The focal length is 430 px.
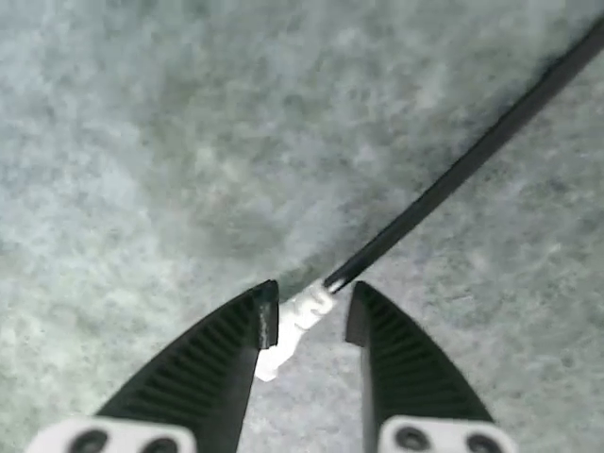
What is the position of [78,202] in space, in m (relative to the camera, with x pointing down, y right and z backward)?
(-0.006, -0.070, -0.138)

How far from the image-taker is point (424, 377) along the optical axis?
0.090 metres

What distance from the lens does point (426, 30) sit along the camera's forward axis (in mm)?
109

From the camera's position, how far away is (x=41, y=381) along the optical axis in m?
0.176

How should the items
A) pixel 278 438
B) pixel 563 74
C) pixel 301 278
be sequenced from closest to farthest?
1. pixel 563 74
2. pixel 301 278
3. pixel 278 438

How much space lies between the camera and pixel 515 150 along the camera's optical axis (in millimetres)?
120

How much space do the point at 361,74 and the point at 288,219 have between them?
0.048 meters

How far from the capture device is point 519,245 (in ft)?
0.431

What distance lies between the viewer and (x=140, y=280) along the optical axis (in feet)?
0.490

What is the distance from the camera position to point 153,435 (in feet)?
0.237

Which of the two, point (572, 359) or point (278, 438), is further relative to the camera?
point (278, 438)

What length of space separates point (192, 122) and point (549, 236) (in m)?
0.111

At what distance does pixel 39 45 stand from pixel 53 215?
53 mm

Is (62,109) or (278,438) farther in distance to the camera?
(278,438)

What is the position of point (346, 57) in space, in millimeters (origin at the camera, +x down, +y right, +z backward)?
(-43, 13, -113)

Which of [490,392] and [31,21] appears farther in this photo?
[490,392]

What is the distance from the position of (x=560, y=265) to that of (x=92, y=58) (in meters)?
0.150

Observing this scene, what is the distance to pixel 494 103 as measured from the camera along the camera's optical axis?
115 millimetres

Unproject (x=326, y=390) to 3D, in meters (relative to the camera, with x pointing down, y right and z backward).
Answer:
(0.064, 0.011, -0.164)

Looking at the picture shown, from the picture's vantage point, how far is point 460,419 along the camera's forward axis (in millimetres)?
79

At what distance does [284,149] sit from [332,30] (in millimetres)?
34

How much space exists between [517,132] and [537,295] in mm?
55

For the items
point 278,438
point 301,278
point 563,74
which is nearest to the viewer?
point 563,74
